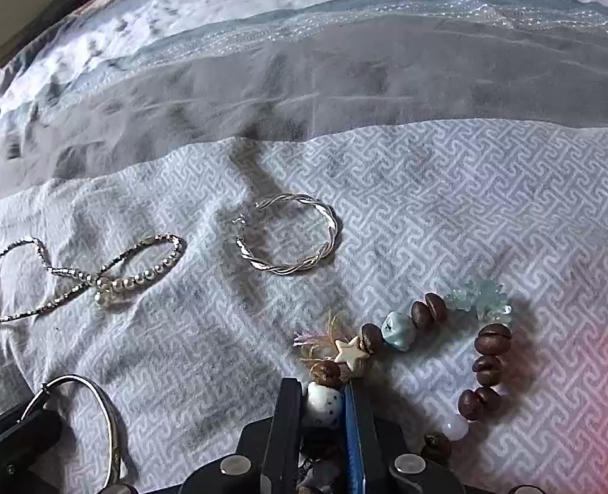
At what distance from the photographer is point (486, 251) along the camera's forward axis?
0.121 meters

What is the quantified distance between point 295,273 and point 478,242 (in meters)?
0.065

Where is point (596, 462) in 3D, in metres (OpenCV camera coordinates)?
(0.081, 0.057, 0.072)

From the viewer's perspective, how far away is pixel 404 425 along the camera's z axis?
0.097m

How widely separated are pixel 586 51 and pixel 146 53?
41.4 centimetres

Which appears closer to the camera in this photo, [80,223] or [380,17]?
[80,223]

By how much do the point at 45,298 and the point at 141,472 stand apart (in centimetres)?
11.3

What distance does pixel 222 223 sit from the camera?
16.3 centimetres

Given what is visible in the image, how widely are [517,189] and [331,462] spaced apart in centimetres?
11.8

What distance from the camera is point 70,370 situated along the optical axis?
14.2 centimetres

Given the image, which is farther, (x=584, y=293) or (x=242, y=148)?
(x=242, y=148)

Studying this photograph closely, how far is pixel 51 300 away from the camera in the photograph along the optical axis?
169 millimetres

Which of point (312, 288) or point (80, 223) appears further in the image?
point (80, 223)

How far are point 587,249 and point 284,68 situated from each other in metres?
0.208

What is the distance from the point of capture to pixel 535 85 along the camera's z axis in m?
0.171

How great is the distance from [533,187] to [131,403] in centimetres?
17.3

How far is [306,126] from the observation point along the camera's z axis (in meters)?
0.189

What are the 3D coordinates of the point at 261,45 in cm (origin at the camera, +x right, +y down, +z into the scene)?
(-3.6, -16.3, 28.2)

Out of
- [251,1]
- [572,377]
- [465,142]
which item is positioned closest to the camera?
[572,377]

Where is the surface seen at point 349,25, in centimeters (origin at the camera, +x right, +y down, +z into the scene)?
(3.3, -17.6, 27.0)

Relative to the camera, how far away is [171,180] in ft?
0.627

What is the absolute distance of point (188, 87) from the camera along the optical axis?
0.860 feet

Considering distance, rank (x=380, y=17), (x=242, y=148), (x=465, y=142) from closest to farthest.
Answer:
(x=465, y=142), (x=242, y=148), (x=380, y=17)
